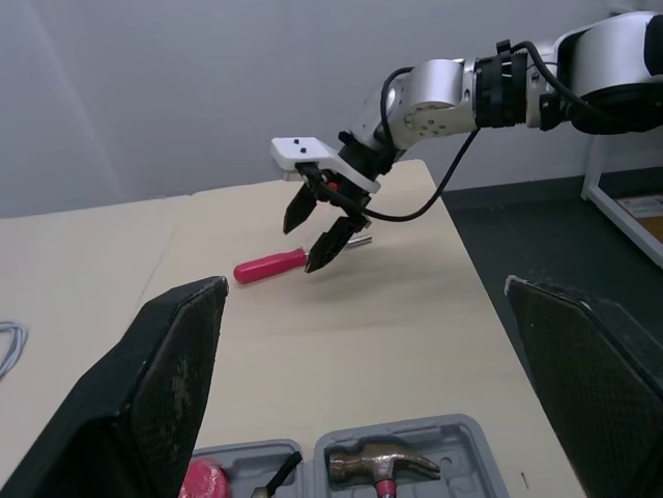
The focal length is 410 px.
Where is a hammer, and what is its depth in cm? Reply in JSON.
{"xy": [376, 462], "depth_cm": 27.5}
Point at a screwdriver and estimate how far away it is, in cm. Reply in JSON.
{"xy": [261, 269], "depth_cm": 47.1}
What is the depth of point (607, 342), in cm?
6.7
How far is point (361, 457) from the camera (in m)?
0.28
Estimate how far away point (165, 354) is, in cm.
6.5
